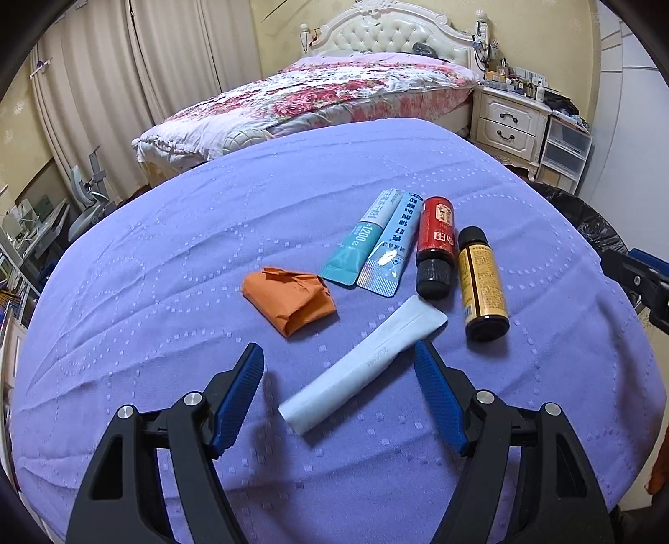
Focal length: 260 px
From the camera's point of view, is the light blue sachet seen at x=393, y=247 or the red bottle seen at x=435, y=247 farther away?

The light blue sachet

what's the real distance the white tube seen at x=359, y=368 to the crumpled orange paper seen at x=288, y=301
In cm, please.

About 5.0 centimetres

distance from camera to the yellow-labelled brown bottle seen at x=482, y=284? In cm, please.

About 11.5 centimetres

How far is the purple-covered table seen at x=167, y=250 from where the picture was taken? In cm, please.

About 20.1 centimetres

